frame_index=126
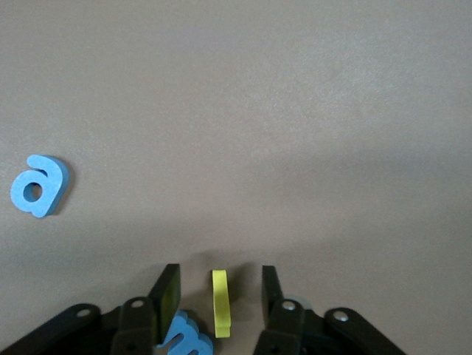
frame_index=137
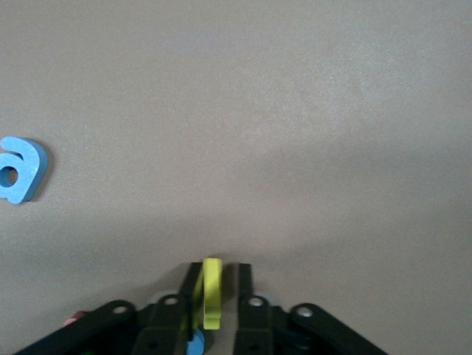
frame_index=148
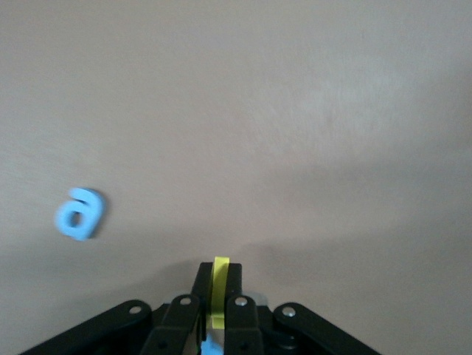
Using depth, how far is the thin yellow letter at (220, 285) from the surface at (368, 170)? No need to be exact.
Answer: 5 in.
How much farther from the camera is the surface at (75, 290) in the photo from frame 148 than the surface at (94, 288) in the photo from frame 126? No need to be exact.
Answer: 1 in.
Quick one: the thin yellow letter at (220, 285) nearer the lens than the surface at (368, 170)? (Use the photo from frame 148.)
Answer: Yes.
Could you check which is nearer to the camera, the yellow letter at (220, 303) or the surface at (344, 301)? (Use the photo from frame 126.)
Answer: The yellow letter at (220, 303).
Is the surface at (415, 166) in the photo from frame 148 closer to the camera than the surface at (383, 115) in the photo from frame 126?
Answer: No.
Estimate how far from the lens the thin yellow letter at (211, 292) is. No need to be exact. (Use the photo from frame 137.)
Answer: 6 in.
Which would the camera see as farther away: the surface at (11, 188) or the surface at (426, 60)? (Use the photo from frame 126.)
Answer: The surface at (426, 60).
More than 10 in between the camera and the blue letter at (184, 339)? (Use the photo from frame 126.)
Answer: No.
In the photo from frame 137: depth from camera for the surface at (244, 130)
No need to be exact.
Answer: 7 in.
